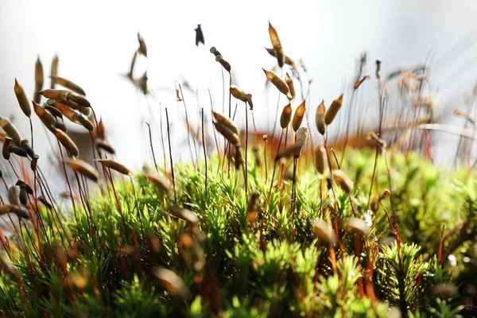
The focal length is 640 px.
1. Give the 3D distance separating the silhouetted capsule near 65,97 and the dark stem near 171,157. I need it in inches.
approx 0.5 in
